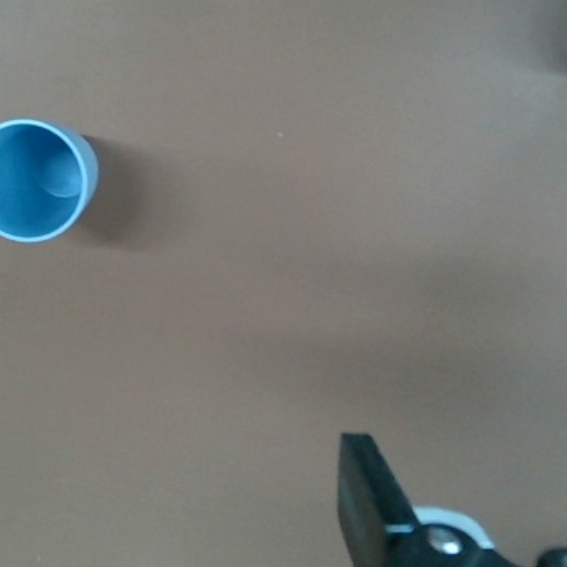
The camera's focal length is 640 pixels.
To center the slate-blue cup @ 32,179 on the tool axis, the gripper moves 11.7 centimeters to the left and 4.9 centimeters up.
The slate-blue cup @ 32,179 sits 36.6 centimeters from the gripper's fingertips.
